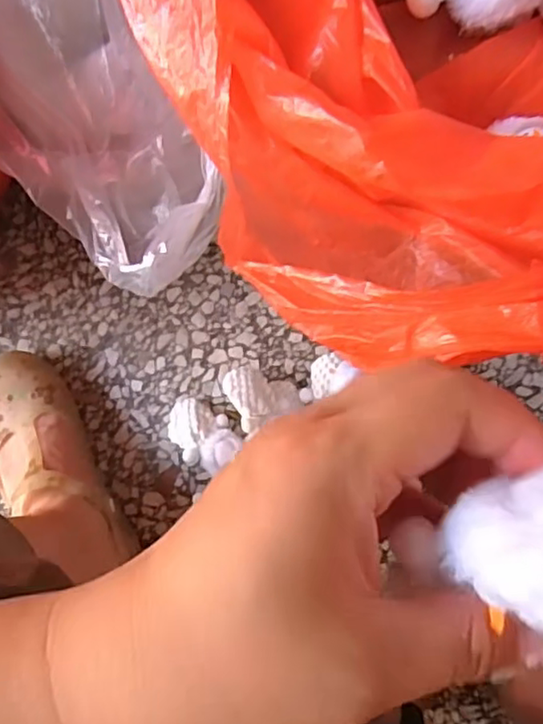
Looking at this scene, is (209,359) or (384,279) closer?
(384,279)

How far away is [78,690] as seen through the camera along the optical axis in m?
0.129

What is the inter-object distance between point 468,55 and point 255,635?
0.788 feet

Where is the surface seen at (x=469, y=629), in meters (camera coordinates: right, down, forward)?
(0.044, 0.060, 0.140)

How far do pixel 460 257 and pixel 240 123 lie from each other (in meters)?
0.099

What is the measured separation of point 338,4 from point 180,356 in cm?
41.3

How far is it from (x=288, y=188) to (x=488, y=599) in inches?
6.51

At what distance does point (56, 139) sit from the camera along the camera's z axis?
0.423m

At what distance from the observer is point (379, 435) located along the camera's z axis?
0.135m

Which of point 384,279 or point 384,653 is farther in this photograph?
point 384,279

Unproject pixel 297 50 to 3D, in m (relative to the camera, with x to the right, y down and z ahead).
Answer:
(0.010, -0.121, 0.239)

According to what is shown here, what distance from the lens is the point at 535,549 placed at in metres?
0.130

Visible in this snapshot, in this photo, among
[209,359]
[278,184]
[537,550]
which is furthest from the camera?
[209,359]

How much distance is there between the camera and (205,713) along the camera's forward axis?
12.3cm

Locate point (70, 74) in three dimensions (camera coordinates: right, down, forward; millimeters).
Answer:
(-136, -196, 422)

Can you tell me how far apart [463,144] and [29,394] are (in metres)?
0.456

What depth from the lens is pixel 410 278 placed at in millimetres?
245

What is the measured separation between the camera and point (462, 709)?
57.9cm

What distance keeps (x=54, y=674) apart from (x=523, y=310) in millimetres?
147

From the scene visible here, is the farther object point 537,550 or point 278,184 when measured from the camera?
point 278,184

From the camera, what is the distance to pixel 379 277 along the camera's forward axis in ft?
0.817

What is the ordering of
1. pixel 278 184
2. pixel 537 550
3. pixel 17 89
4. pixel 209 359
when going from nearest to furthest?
pixel 537 550, pixel 278 184, pixel 17 89, pixel 209 359

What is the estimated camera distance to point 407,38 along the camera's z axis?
25.8 centimetres
